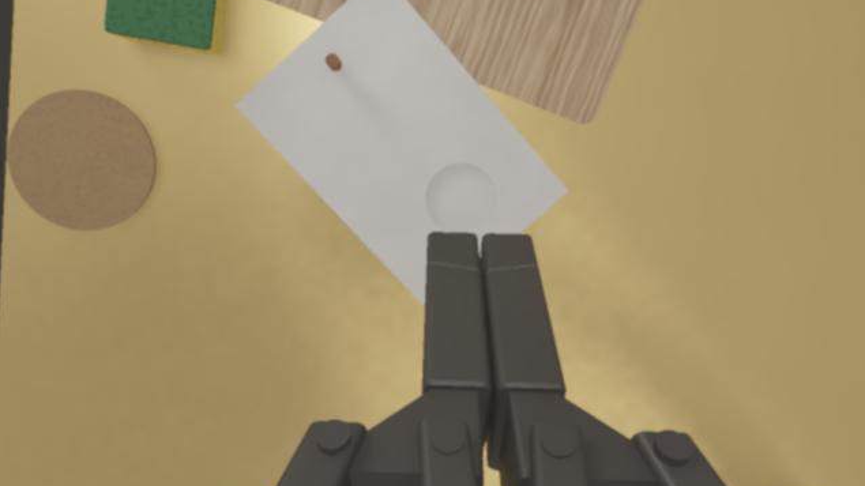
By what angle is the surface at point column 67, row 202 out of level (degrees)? 0°
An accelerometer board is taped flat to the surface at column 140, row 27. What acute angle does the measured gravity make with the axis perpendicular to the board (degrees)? 0°
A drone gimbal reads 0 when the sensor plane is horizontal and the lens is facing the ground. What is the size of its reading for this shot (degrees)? 12°
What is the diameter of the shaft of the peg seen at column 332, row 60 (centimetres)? 1.0 cm
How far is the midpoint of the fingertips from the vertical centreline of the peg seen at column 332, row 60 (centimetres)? 9.6 cm
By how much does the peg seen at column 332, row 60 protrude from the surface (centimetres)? 2.7 cm
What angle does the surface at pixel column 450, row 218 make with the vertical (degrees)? 90°
